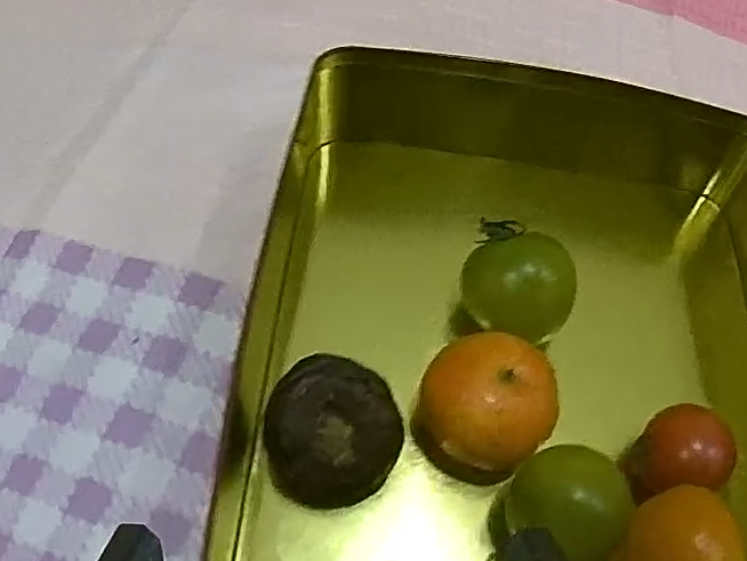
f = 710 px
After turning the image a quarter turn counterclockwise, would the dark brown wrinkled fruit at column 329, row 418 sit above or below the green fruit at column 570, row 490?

below

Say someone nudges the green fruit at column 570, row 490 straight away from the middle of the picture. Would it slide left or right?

right

